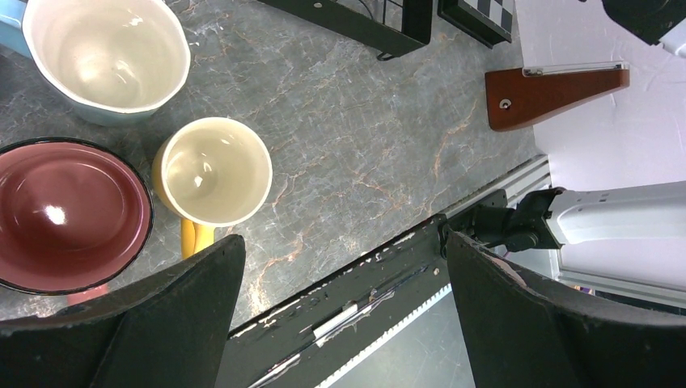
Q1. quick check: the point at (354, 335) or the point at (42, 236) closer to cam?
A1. the point at (42, 236)

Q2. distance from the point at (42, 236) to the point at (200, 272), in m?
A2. 0.251 m

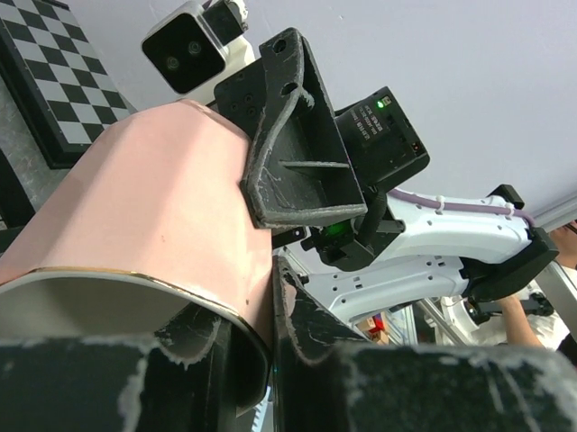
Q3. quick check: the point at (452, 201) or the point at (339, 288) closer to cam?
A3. the point at (452, 201)

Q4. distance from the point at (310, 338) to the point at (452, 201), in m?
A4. 0.368 m

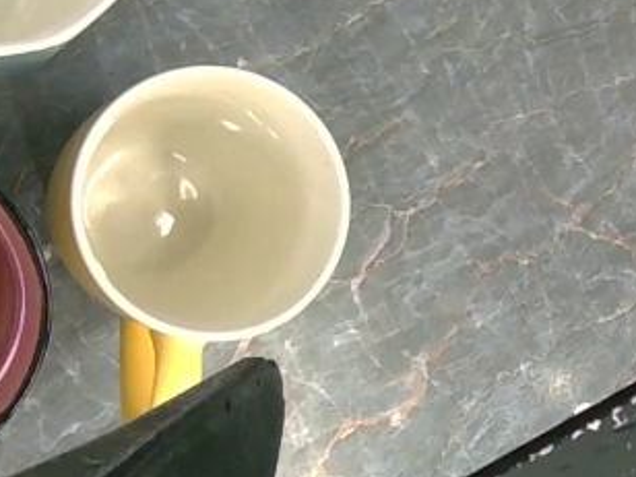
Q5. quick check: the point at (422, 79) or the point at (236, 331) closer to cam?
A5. the point at (236, 331)

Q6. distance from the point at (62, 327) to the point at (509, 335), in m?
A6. 0.200 m

